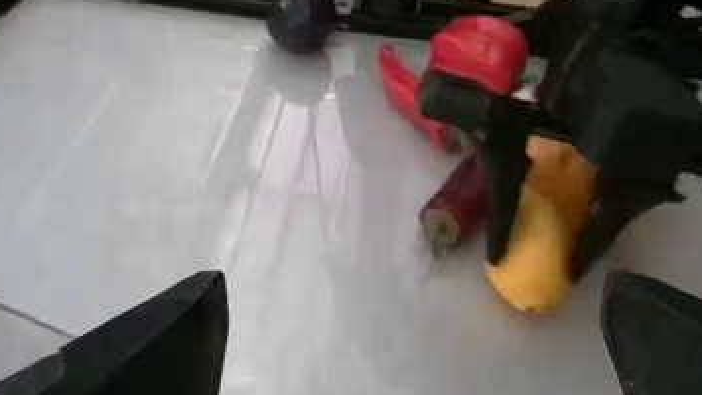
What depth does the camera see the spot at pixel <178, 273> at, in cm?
39.7 cm.

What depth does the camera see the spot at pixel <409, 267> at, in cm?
41.3 cm.

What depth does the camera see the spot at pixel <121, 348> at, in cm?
7.6 cm.

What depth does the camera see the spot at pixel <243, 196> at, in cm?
45.1 cm.

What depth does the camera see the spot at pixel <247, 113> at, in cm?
52.2 cm.

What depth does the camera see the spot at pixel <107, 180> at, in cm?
45.3 cm.

